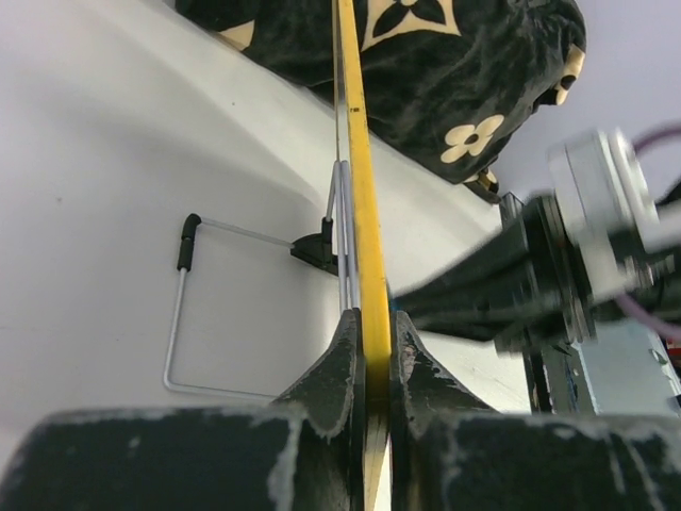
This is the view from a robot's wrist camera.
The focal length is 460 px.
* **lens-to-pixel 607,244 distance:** 174 mm
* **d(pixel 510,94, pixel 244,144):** 406 mm
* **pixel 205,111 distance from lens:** 503 mm
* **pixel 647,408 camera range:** 807 mm
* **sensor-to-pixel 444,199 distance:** 759 mm
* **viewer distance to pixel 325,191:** 558 mm
